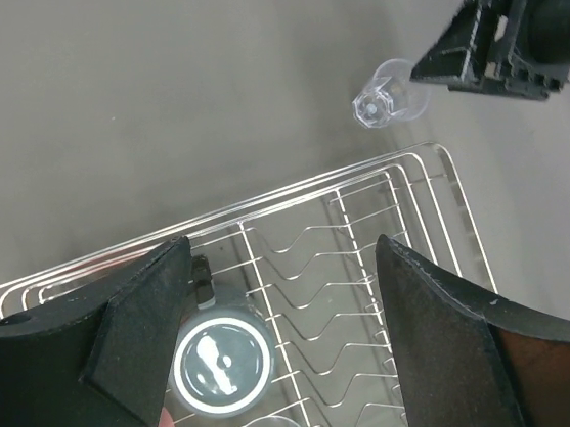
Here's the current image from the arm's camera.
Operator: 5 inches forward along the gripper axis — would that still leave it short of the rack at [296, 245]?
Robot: yes
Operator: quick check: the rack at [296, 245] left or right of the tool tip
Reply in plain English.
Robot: Measured against the claw, the rack at [296, 245] lies right.
